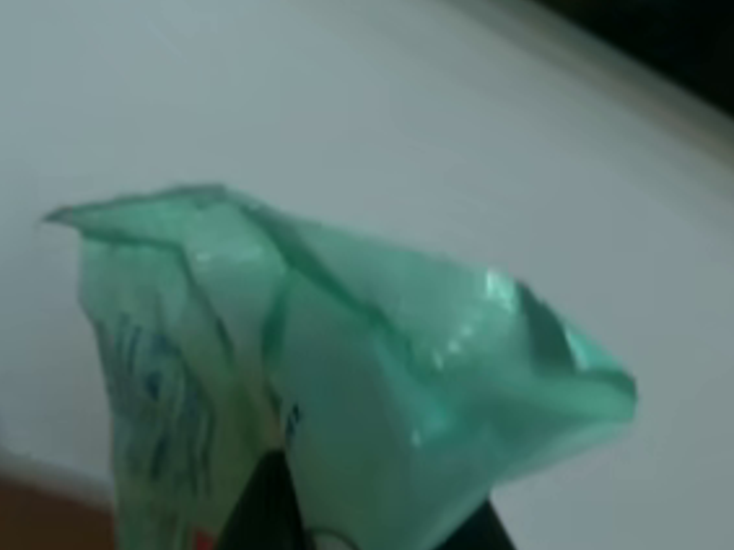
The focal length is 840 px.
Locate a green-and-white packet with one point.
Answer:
(309, 364)

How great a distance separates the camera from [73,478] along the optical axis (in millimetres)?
512

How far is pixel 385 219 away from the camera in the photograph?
403mm

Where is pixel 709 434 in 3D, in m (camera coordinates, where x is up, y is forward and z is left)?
(-0.092, 0.499, -0.199)

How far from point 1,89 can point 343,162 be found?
0.154 m

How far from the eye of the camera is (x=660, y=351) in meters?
0.459

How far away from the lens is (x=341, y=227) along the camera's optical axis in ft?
1.326

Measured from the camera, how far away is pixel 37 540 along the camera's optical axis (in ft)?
1.611

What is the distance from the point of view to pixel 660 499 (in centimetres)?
53.4

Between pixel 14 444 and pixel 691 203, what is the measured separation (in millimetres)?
391

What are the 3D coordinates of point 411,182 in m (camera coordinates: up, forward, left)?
(0.043, 0.392, -0.020)

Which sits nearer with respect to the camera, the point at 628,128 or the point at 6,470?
the point at 628,128

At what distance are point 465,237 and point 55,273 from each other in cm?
20.3

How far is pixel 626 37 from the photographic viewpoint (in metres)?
0.375

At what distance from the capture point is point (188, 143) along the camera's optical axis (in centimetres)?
37.6

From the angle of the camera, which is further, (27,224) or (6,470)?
(6,470)

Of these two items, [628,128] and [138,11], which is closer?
[138,11]

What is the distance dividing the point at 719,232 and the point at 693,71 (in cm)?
8.2
